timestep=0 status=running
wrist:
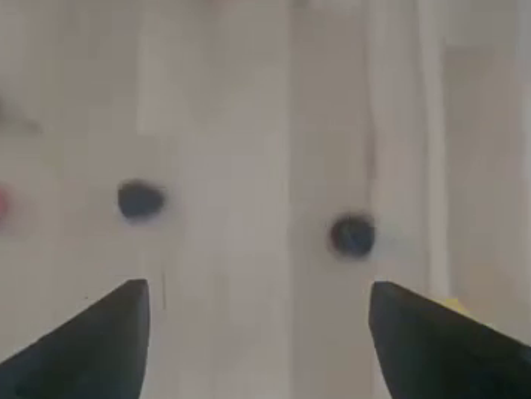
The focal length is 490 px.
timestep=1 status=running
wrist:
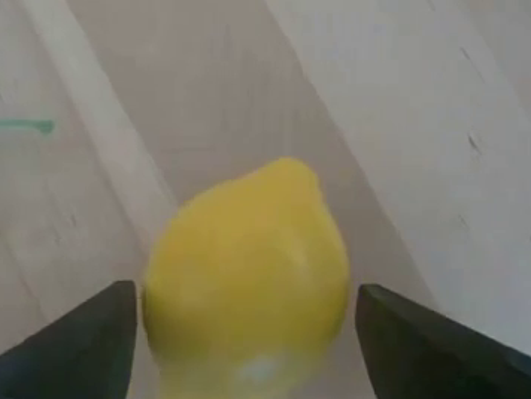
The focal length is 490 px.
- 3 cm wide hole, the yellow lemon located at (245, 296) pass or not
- Nope.
